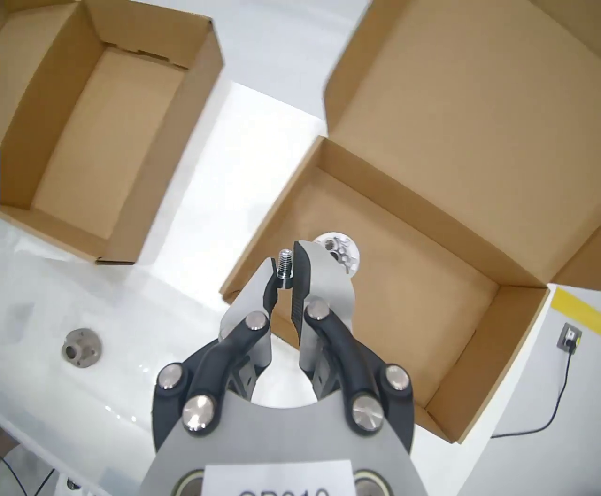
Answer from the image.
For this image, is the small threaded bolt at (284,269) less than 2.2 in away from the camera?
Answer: No.
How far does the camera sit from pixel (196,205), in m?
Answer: 0.318 m.
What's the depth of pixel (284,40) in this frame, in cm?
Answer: 85.5 cm.
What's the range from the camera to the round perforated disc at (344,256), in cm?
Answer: 25.5 cm.
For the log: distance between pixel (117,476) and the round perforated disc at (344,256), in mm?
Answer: 442 mm.
